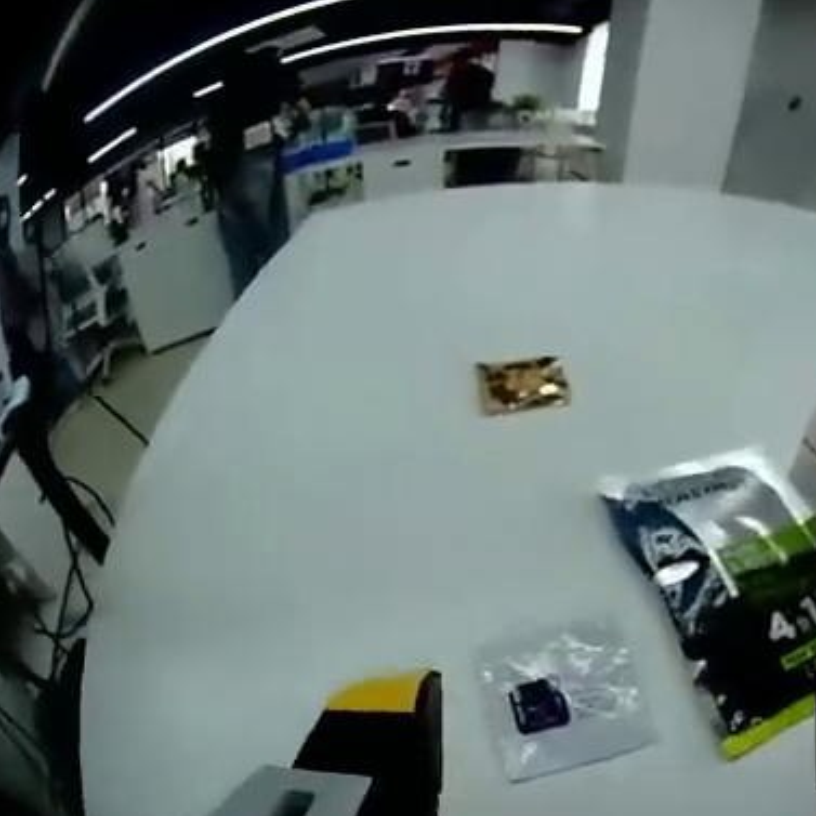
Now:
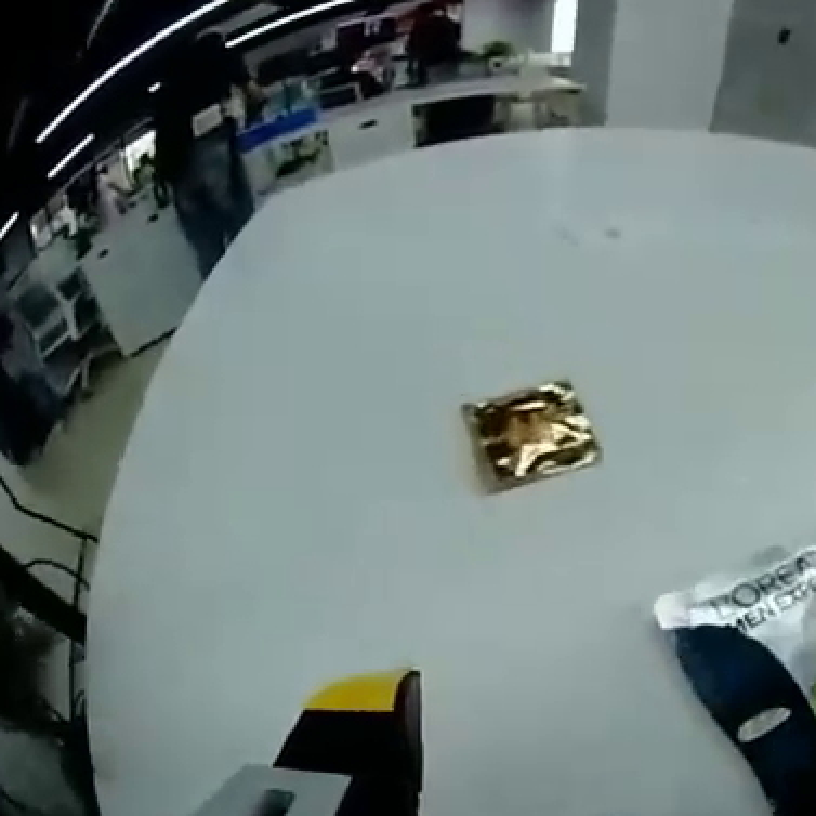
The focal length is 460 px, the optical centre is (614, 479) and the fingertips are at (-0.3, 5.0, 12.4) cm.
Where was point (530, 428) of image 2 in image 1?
[523, 380]
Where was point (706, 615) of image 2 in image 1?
[637, 496]
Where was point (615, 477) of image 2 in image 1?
[583, 412]
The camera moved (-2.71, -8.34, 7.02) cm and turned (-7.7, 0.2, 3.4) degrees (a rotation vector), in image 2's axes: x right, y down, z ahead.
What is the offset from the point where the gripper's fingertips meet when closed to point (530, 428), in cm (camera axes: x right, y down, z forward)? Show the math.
Match in image 1: (523, 380)
Lens distortion: small
With the camera's turn undone = (523, 380) rotated by (7.7, -0.2, -3.4) degrees = (510, 319)
Disparity in y = 319 − 428 = -109 px
Pixels from centre = 319 − 479 = -160 px
Depth = (focal length × move down − pixels from centre × move ahead) / disparity = (460 × (-8.34) − (-160) × 7.02) / (-109) = (-3836.4 − (-1123.2)) / (-109) = -2713.2 / (-109) = 24.9 cm
Right of the camera = (x − centre x) × depth / focal length = (530 − 614) × 24.9 / 460 = -4.5 cm
Down from the camera = (y − centre y) × depth / focal length = (428 − 479) × 24.9 / 460 = -2.8 cm
From the fingertips = (right, down, depth) − fingertips = (-4.5, -2.8, 24.9) − (-0.3, 5.0, 12.4) = (-4.2, -7.8, 12.5) cm
Between the fingers? no
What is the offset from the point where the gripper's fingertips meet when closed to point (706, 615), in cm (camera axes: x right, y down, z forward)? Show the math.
Match in image 1: (637, 496)
Lens distortion: small
With the camera's turn undone = (637, 496) rotated by (7.7, -0.2, -3.4) degrees = (635, 433)
Disparity in y = 433 − 615 = -182 px
Pixels from centre = 433 − 479 = -46 px
Depth = (focal length × move down − pixels from centre × move ahead) / disparity = (460 × (-8.34) − (-46) × 7.02) / (-182) = (-3836.4 − (-322.92)) / (-182) = -3513.48 / (-182) = 19.3 cm
Right of the camera ≈ 4.0 cm
Down from the camera ≈ 6.0 cm
From the fingertips = (right, down, depth) − fingertips = (4.0, 6.0, 19.3) − (-0.3, 5.0, 12.4) = (4.3, 1.0, 6.9) cm
Between the fingers? no
